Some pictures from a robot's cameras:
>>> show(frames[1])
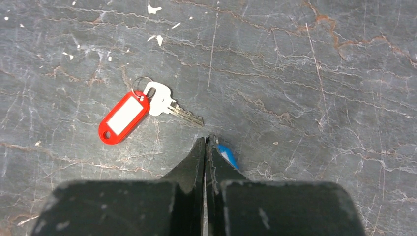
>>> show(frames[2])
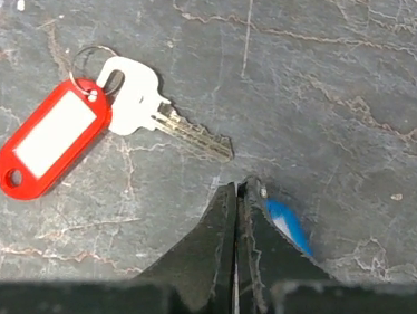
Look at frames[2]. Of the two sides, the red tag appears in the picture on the left.
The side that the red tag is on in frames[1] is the left.
